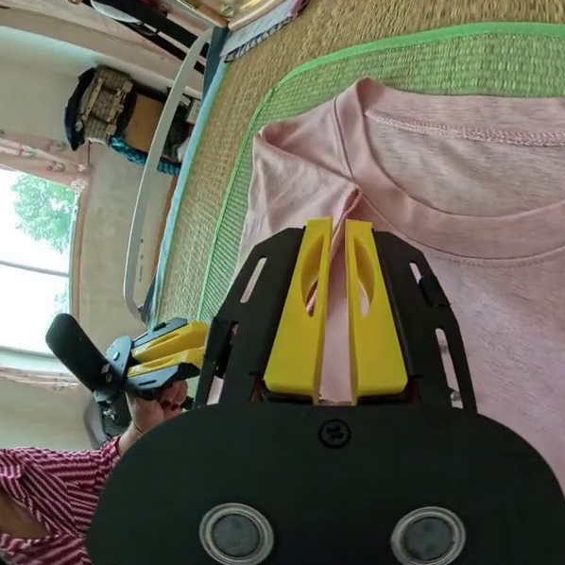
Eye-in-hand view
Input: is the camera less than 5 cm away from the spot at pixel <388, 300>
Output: No
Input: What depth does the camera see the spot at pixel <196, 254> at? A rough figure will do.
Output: About 48 cm from the camera.
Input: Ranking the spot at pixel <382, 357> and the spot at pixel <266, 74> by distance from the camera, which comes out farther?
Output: The spot at pixel <266, 74> sits farther back.
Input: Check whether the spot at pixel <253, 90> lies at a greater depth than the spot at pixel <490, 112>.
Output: Yes
